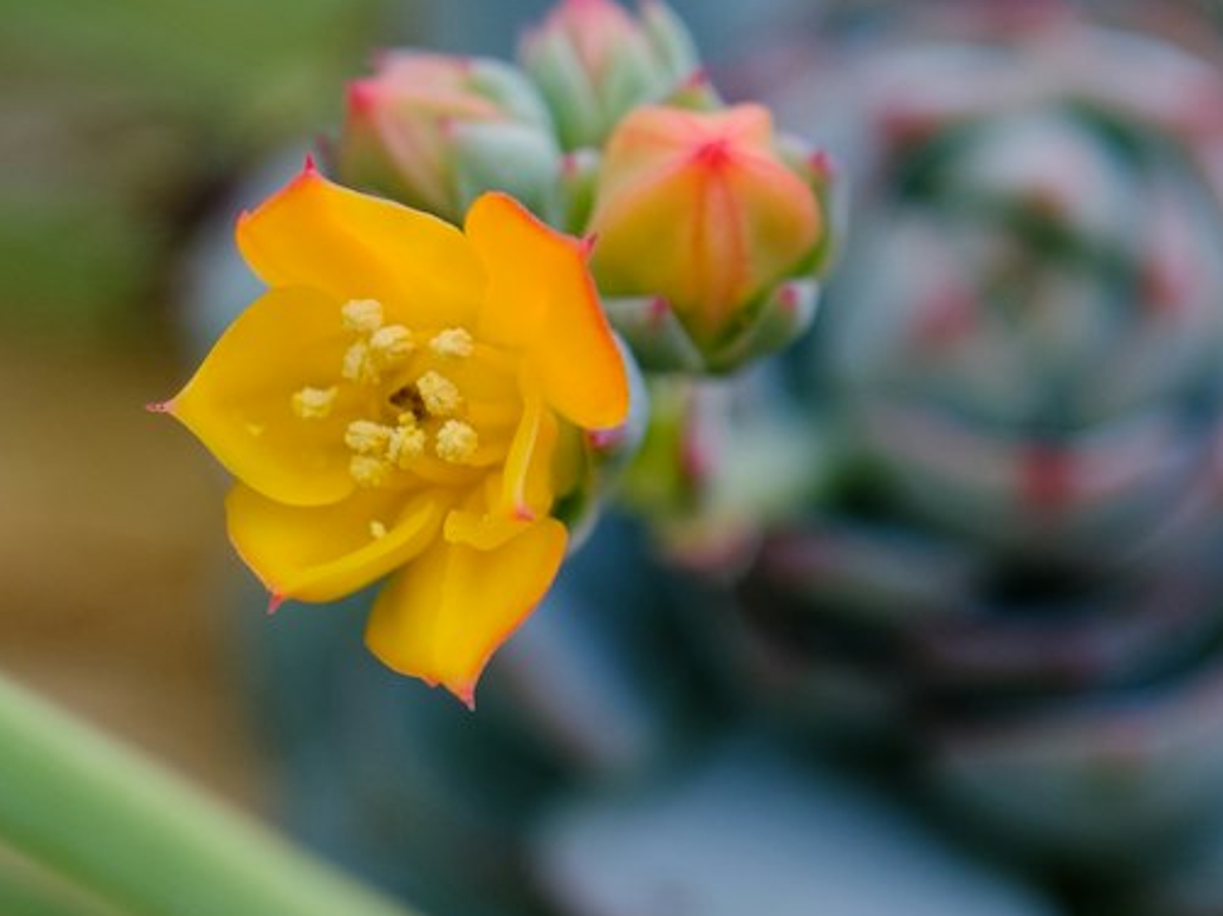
[request] Is the yellow flower near (408, 412) small enough across to fit a 1.7 in opening?
[reply] Yes.
[request] Range to the red-tipped bud near (707, 213)? Measure in inches.
[reply] Roughly 7.4 in.
[request] Of the succulent rosette near (1129, 529) and the yellow flower near (408, 412), which sits deeper in the scene?
[reply] I think the succulent rosette.
